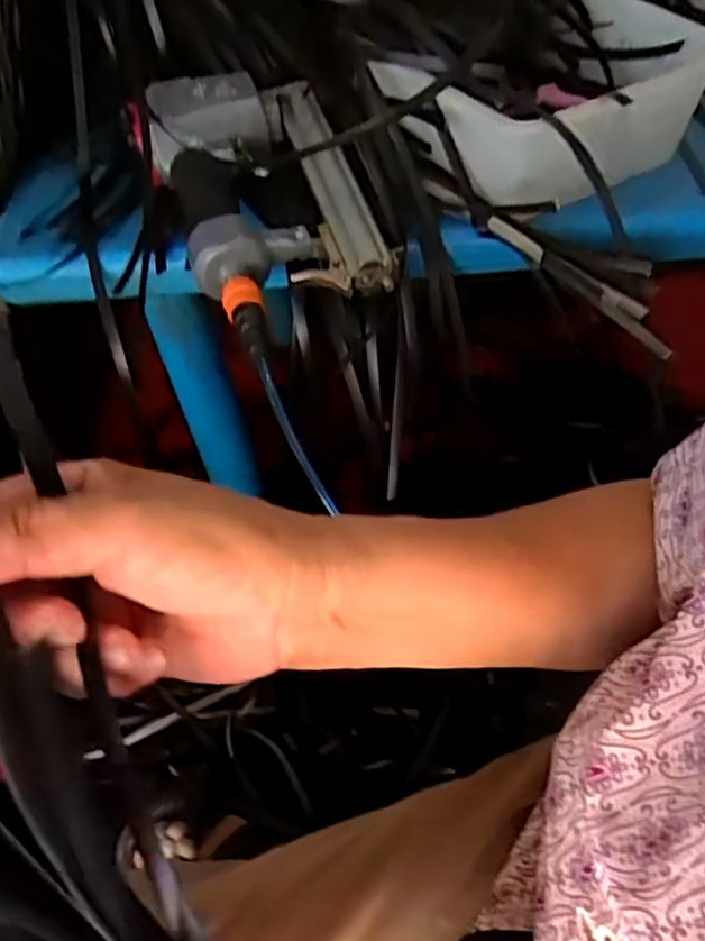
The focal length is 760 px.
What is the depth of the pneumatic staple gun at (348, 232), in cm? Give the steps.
Endpoints: (179, 78), (265, 313)
Actual size: about 18.2 cm
Size in pixels = sqrt((265 - 179)^2 + (313 - 78)^2) = 250 px
Distance = focal length * actual size / size in pixels = 760 * 18.2 / 250 = 55.3 cm
